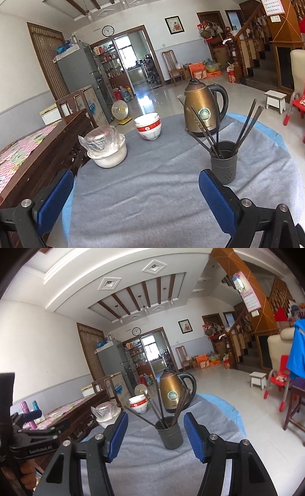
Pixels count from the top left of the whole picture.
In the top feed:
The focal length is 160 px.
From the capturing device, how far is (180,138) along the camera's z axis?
0.69 m

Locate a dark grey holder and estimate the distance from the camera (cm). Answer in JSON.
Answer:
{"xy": [224, 165], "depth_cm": 35.5}

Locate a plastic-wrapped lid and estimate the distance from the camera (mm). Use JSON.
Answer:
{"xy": [99, 137], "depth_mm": 585}

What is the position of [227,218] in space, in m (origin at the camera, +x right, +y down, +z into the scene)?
(0.043, 0.051, 0.067)

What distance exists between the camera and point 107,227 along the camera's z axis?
35.9 centimetres

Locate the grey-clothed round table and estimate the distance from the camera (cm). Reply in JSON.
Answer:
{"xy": [148, 205], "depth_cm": 40.5}

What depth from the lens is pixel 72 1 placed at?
208.8 cm

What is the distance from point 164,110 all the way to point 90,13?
2.61 meters

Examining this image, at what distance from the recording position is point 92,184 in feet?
1.82

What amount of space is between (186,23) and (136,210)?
520.6 cm

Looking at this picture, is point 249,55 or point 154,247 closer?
point 154,247

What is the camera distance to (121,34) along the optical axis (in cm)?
406.8

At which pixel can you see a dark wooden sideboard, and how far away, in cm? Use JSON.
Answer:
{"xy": [40, 150], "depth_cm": 51.9}

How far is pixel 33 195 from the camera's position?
1.215 feet

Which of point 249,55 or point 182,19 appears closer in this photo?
point 249,55

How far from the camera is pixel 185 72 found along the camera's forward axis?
173.43 inches

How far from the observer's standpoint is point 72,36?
2.44 meters

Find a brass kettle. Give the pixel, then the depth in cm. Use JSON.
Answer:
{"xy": [202, 110], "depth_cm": 59.4}

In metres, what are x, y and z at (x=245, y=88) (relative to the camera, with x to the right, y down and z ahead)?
(1.844, -0.689, 2.571)

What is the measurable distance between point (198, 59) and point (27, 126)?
486.8cm

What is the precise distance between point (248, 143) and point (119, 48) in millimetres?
4826

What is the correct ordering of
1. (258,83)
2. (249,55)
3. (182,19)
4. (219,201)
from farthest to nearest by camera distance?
(182,19) → (249,55) → (258,83) → (219,201)
